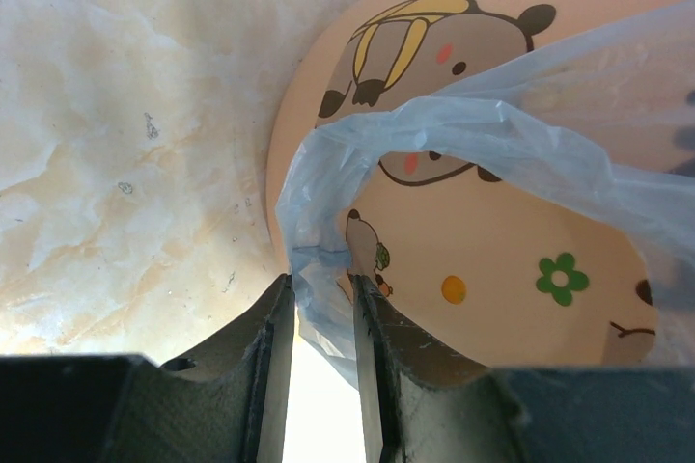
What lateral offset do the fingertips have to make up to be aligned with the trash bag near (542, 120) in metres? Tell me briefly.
Around 0.055 meters right.
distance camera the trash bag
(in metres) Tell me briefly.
Somewhere near 0.104 meters.
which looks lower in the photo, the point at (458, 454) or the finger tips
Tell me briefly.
In the photo, the point at (458, 454) appears lower than the finger tips.
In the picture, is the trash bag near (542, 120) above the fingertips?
Yes.
